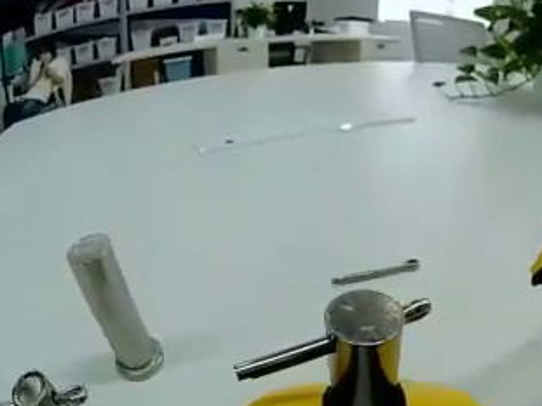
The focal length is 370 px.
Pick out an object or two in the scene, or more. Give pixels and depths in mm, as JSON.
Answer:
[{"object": "white bench", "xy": [298, 169], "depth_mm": 337}, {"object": "plain pin", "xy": [114, 305], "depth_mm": 134}, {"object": "short metal pin", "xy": [365, 361], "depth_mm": 80}, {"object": "loose cotter pin", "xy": [375, 274], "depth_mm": 196}]

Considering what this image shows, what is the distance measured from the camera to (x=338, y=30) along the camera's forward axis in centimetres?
335.5

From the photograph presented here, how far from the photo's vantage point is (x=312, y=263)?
0.214 metres

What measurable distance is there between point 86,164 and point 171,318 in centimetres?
30.6

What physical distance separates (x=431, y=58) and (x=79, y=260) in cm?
134.7

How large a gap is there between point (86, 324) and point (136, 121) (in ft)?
1.480

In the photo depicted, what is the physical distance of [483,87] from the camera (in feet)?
2.323

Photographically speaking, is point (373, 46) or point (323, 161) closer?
point (323, 161)

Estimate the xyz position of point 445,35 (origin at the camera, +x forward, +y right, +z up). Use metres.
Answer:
(1.174, 0.618, 0.645)

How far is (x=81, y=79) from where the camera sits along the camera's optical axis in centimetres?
439.4

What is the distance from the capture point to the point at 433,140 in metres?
0.397

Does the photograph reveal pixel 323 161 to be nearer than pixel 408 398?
No

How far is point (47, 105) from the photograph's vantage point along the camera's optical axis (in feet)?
11.204

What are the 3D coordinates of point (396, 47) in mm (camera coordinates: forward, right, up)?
(3160, 1127, 1502)

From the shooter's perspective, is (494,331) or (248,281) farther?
(248,281)

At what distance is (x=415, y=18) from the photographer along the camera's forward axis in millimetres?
1146

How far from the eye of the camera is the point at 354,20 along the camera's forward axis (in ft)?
11.126

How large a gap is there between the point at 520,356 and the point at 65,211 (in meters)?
0.358
